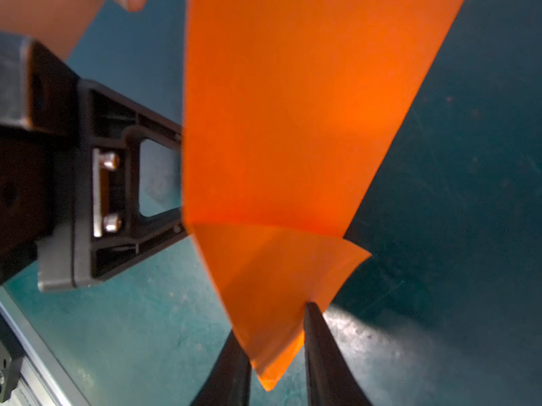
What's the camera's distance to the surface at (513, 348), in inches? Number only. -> 3.6
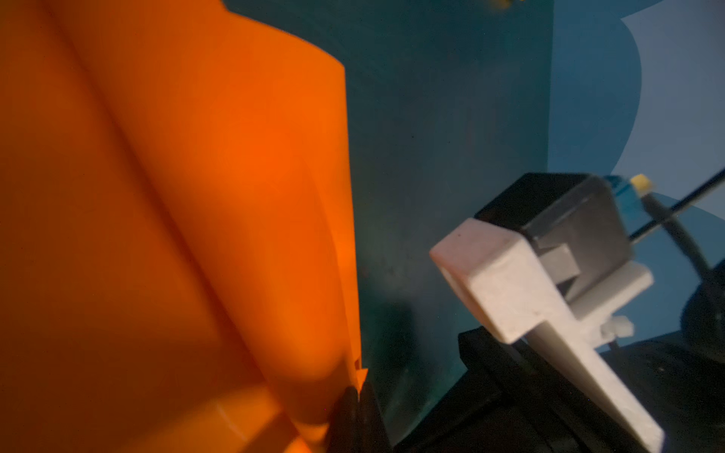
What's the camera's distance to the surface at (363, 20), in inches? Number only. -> 3.9
